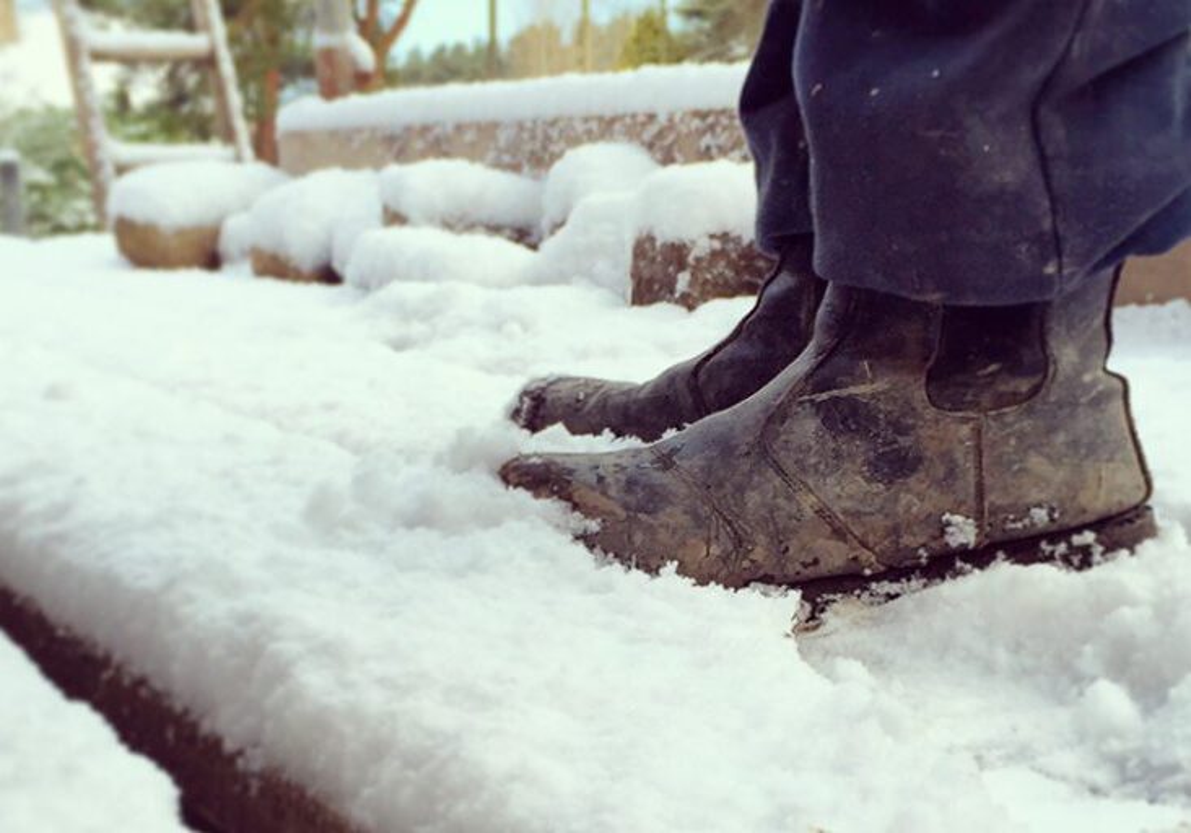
From where this photo was taken, how far away is point (760, 700)?

70.4 cm

Looking at this photo, what's the depth of the leather work boot at (887, 453)?

78.9 cm

How far is the boot sole at (983, 558) from where the picture was taken?

79.5 cm

What's the depth to point (965, 654)?

75.9 cm

What depth would a depth sensor at the camera report for point (471, 630)?

72.7 cm

Is point (911, 633) nearer than 40 cm to the camera or not? Write 1 for yes and 0 for no.

0

